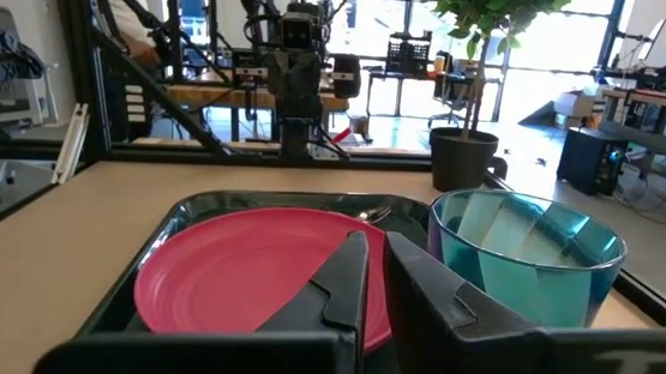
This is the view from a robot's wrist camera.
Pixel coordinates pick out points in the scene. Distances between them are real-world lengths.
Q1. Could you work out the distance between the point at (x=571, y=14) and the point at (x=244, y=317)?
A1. 3.56 m.

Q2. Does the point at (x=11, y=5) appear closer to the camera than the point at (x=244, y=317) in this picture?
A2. No.

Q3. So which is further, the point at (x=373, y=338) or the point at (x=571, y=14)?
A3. The point at (x=571, y=14).

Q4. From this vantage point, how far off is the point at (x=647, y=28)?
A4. 2.52 m.

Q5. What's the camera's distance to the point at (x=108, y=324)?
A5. 0.34 m.

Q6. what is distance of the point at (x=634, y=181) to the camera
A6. 2.52 m.

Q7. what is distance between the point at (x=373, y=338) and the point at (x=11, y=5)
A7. 3.22 m.

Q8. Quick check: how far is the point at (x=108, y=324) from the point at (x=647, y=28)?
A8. 3.40 m.

